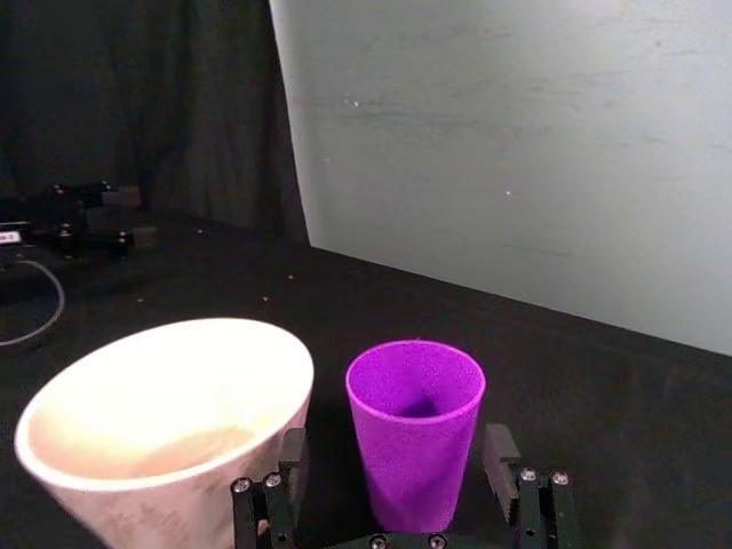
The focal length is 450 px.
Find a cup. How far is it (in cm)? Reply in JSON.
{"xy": [415, 391], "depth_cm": 24.7}
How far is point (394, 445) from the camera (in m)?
0.193
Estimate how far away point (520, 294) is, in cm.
79.1
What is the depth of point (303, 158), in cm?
102.7
